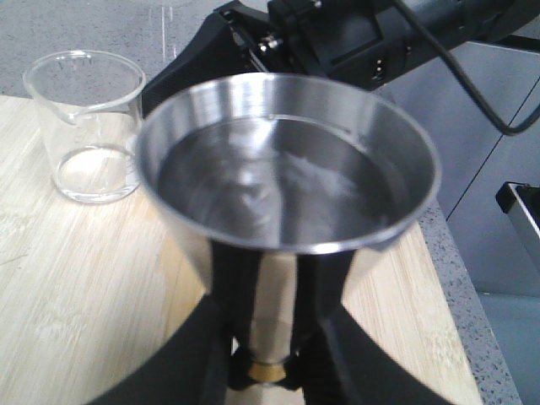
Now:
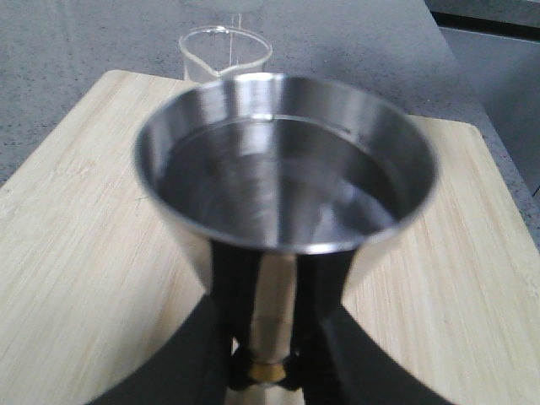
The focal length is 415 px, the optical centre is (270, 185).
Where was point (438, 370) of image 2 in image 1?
out of view
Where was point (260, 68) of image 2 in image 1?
[126, 107]
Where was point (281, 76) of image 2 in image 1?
moved
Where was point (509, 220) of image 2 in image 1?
[417, 263]
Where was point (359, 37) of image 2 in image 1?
hidden
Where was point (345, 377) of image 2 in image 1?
on the gripper
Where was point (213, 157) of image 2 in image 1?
moved
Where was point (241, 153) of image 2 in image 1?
moved
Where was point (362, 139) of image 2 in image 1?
moved
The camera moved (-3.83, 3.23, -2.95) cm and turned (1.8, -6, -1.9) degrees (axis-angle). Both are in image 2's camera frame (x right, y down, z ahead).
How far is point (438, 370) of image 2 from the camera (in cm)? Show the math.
Same point in image 1: out of view, so can't triangulate
Depth ≈ 17.1 cm
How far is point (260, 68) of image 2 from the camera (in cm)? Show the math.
Same point in image 1: (126, 107)
Lens distortion: small
Corrected for the turn = (126, 107) rotated by (-1.8, 6, 1.9) degrees = (176, 119)
Disparity in x = 176 - 260 = -84 px
Pixels from centre = 176 - 270 = -94 px
Depth = (focal length × move right - pixels from centre × move ahead) / disparity = (415 × (-3.83) - (-94) × (-2.95)) / (-84) = (-1589.45 - 277.3) / (-84) = -1866.75 / (-84) = 22.2 cm
